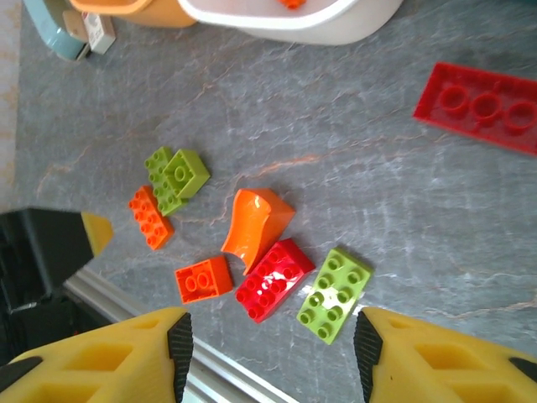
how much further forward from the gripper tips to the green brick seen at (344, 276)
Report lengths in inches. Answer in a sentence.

The gripper's remaining advance to be level with the green brick seen at (344, 276) is 4.3 inches.

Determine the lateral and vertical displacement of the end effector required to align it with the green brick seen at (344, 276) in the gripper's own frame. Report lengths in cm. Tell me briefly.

You'd move 4.9 centimeters to the right and 7.3 centimeters down.

